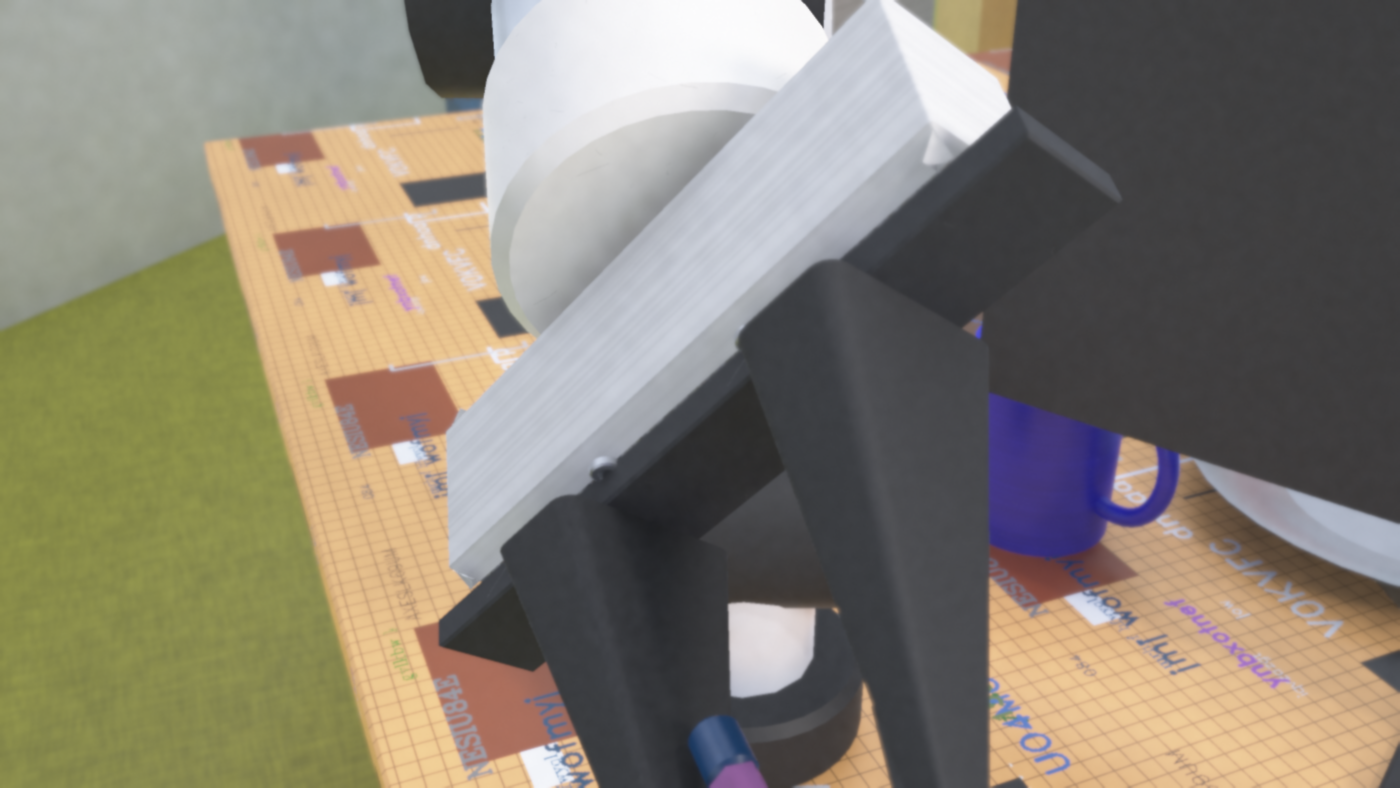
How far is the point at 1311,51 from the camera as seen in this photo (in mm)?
453

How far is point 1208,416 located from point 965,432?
0.39 meters

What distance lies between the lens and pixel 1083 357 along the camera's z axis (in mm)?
552

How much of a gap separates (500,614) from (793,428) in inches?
3.03

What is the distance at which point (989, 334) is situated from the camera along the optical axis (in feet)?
1.89

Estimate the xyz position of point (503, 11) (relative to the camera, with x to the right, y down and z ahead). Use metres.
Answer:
(-0.037, -0.073, 0.253)

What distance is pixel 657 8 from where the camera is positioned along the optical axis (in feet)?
0.70

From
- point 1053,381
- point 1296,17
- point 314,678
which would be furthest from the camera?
point 314,678

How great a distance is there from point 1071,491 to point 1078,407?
0.10 m

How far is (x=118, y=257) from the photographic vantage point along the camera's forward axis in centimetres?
287.2

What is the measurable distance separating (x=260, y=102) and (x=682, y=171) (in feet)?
10.38

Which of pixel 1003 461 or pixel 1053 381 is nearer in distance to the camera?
pixel 1053 381

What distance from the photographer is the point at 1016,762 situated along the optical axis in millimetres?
541

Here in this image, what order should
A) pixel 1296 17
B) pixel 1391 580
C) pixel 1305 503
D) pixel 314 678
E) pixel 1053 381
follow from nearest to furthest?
pixel 1296 17, pixel 1053 381, pixel 1391 580, pixel 1305 503, pixel 314 678

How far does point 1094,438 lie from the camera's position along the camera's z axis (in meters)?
0.64

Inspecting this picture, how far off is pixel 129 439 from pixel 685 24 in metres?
2.29

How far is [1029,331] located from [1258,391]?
0.10 m

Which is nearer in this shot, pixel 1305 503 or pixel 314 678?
pixel 1305 503

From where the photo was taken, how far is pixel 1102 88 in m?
0.50

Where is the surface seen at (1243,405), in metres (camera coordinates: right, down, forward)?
(0.212, 0.004, 0.516)

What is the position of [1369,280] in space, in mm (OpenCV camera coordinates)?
(237, -40, 469)

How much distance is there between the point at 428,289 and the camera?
960mm
